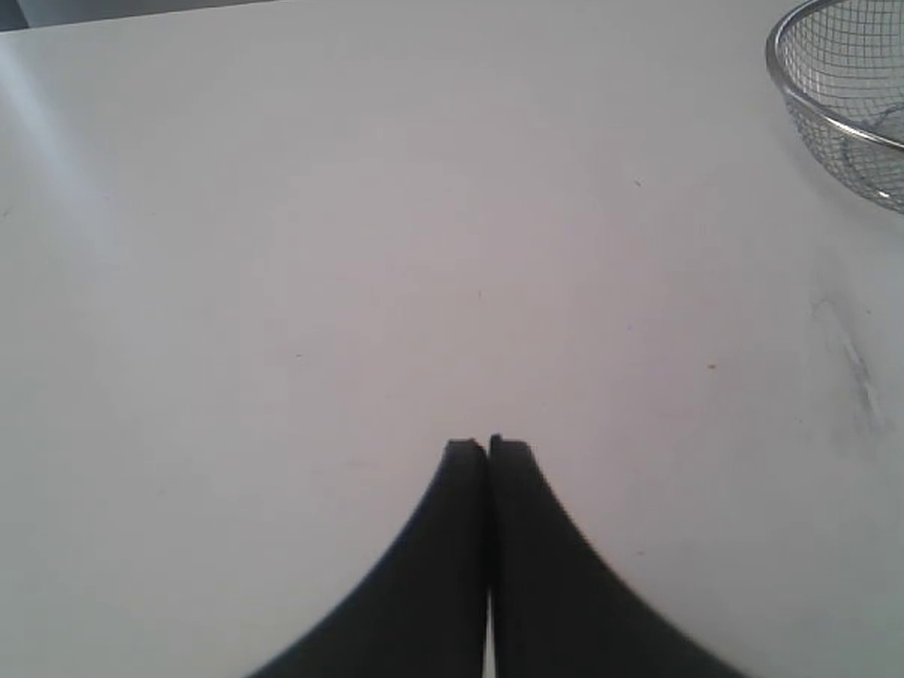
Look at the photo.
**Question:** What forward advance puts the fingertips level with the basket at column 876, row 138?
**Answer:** 8.4 in

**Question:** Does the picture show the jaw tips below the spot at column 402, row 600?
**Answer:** no

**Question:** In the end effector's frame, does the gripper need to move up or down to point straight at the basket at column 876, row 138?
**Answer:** up

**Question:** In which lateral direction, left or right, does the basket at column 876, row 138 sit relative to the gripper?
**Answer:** right

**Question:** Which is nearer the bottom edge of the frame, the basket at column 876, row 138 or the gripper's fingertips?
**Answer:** the gripper's fingertips

